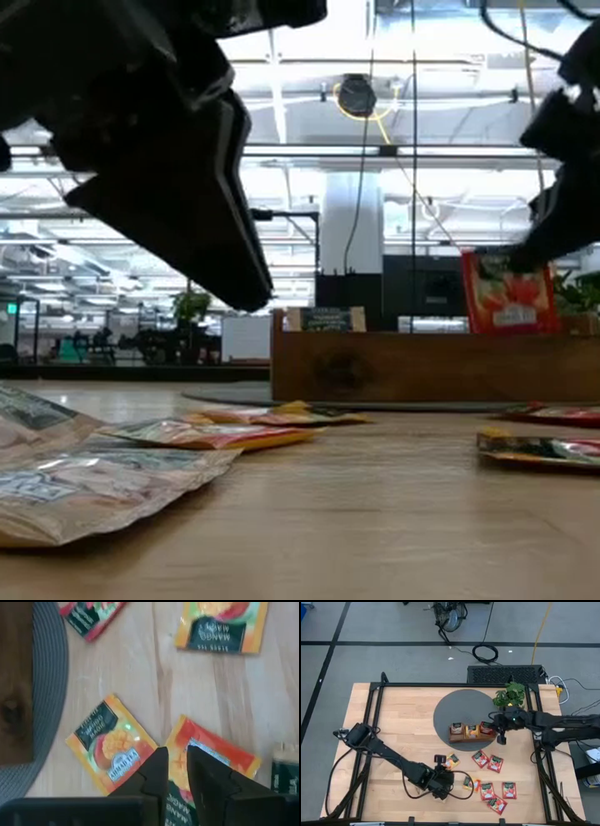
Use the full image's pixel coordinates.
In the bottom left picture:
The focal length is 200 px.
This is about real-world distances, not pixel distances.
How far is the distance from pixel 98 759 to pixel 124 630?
4.88 inches

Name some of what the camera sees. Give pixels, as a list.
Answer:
- orange sachet (217, 754)

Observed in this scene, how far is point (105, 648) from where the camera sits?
20.2 centimetres

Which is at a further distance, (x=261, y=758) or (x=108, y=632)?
(x=108, y=632)

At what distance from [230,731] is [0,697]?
0.21m

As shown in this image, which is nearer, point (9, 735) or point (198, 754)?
point (198, 754)

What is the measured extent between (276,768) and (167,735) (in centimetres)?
7.9

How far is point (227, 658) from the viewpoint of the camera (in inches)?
6.01

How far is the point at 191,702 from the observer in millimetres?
158

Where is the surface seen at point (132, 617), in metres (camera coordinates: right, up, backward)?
(-0.016, 0.093, -0.195)

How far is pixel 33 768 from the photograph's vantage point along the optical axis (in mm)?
211

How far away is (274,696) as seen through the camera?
13.5 centimetres

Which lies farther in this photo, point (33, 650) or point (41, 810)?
point (33, 650)

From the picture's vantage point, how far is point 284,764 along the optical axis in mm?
125

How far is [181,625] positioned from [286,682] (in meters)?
0.09

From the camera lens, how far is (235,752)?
0.445 feet

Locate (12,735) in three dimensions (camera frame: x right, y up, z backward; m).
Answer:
(-0.135, -0.021, -0.201)

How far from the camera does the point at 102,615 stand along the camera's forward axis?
206mm
